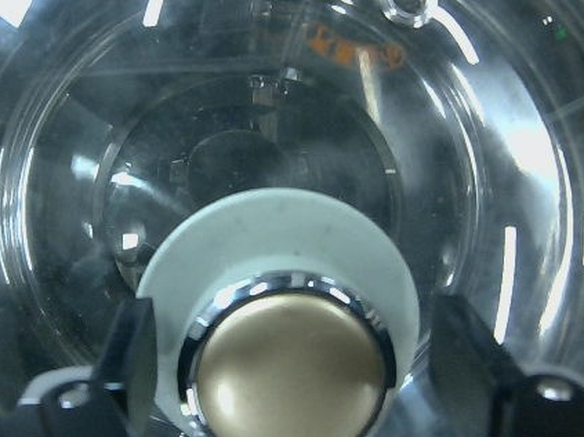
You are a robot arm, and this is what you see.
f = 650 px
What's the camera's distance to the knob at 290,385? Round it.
5 inches
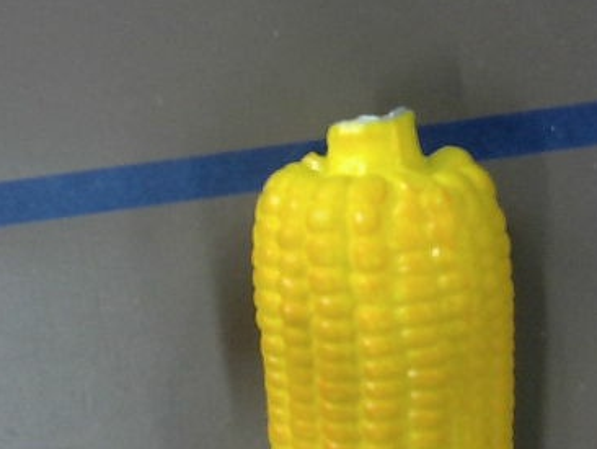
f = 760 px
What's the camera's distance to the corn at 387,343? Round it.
5 inches
